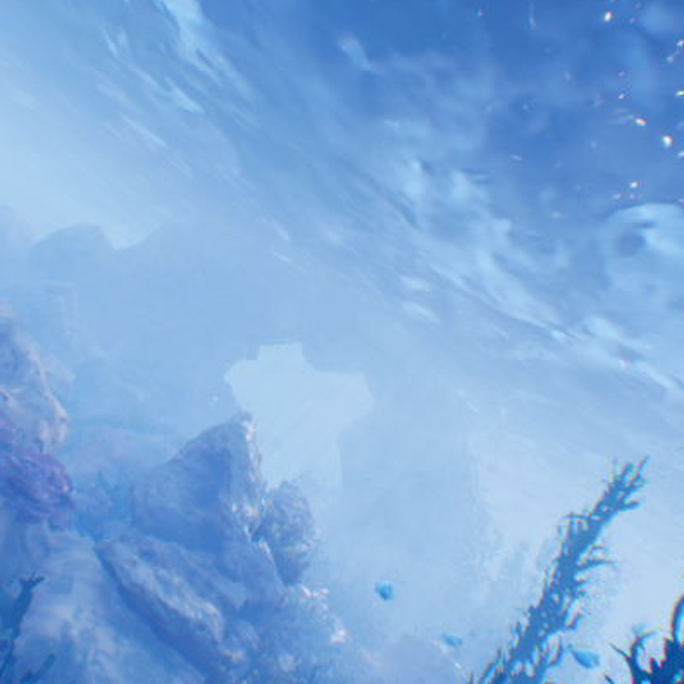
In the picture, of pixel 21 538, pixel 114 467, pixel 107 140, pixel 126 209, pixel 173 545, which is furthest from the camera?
pixel 126 209

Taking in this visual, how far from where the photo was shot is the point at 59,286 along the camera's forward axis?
2295cm

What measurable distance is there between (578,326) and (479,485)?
84.0 feet

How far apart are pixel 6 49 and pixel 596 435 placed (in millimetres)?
33953

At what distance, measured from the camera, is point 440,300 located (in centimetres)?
2353

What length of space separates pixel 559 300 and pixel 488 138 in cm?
721

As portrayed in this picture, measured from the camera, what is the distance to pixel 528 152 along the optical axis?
12336mm

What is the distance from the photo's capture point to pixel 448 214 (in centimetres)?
1656

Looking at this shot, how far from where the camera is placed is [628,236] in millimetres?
13428

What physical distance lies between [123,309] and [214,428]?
17.4 meters

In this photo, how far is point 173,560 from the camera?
425 inches

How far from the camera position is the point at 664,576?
60.0 meters

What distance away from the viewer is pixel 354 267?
25536 millimetres

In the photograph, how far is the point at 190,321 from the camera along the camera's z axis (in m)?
29.9

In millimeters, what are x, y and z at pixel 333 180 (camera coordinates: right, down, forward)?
(-369, -5509, 18314)

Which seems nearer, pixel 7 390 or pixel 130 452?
pixel 7 390

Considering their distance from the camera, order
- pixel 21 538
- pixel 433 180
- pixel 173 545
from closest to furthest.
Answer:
1. pixel 21 538
2. pixel 173 545
3. pixel 433 180

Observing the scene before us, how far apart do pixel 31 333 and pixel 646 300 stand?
22.1m

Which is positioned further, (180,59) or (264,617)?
(180,59)

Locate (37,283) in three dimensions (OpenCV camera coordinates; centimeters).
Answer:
(-1368, -262, 2280)

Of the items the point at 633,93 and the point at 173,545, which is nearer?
the point at 633,93

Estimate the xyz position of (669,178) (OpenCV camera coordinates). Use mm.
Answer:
(6020, -3140, 11138)

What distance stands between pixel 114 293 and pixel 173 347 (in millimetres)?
4305
